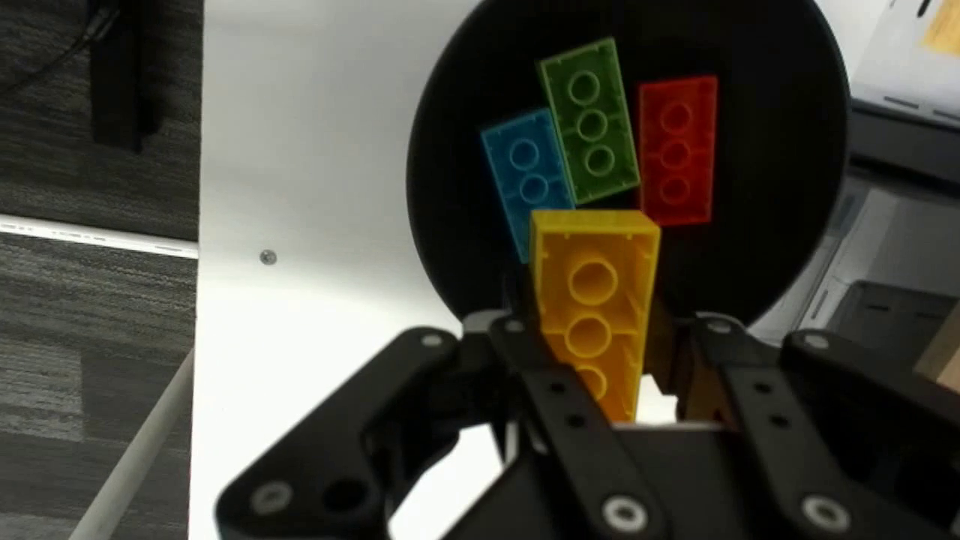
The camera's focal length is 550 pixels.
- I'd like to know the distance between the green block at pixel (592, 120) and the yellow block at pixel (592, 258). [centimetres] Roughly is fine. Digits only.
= 10
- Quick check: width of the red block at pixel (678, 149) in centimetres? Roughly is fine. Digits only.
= 3
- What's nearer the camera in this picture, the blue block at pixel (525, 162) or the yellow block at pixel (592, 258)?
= yellow block
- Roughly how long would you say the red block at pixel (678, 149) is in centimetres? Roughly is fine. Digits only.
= 6
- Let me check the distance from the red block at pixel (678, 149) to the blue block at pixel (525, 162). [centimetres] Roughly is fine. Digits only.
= 7
